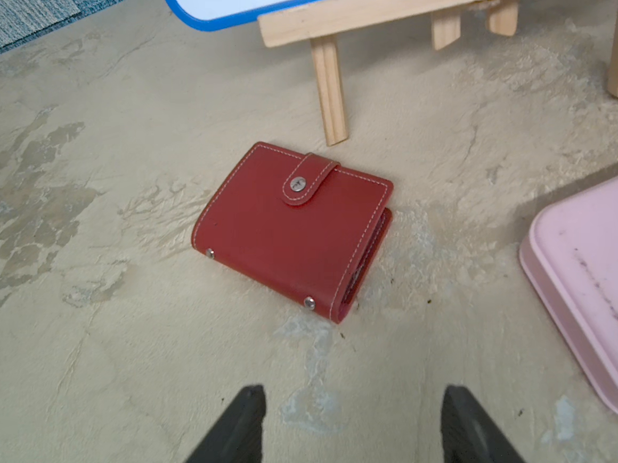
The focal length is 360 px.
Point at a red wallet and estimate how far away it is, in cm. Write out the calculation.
Location: (292, 222)
Edges: (263, 283), (328, 159)
Size in pixels = √((328 − 263)² + (283 − 159)²) = 140 px
True size ≈ 8.0 cm
Depth = focal length × true size / size in pixels = 360 × 8.0 / 140 = 20.6 cm
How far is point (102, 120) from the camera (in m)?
0.326
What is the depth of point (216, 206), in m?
0.226
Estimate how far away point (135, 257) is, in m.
0.244
